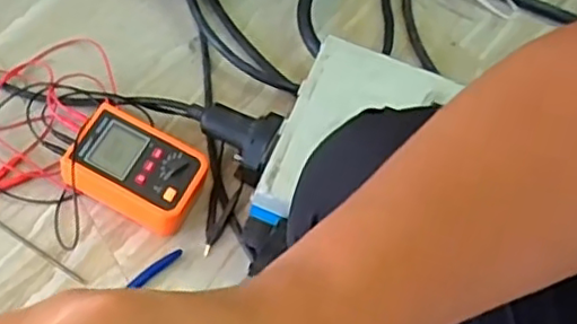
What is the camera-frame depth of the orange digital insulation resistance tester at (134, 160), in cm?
87.8
